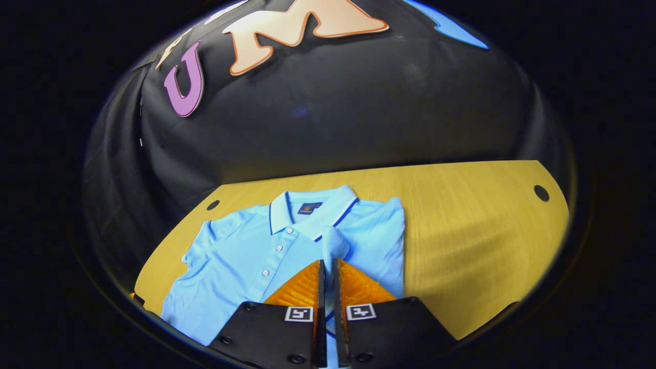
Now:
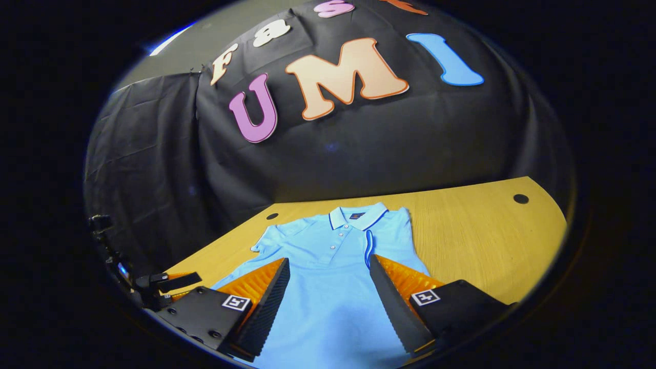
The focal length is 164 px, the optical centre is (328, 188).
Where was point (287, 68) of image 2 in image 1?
[224, 30]
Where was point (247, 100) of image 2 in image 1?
[178, 72]
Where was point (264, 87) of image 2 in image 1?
[193, 54]
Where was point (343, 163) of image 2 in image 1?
[287, 127]
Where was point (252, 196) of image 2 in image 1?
[196, 179]
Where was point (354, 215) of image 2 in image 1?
[306, 207]
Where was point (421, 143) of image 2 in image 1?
[408, 95]
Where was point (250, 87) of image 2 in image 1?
[182, 58]
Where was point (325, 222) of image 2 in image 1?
[264, 218]
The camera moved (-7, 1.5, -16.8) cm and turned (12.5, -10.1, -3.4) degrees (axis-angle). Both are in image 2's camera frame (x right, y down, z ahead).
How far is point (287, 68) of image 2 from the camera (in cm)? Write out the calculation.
Same point in image 1: (224, 30)
Lens distortion: too large to triangulate
Depth by eye ~ 43.6 cm
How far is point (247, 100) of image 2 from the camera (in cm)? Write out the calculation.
Same point in image 1: (178, 72)
Lens distortion: too large to triangulate
Depth by eye ~ 53.6 cm
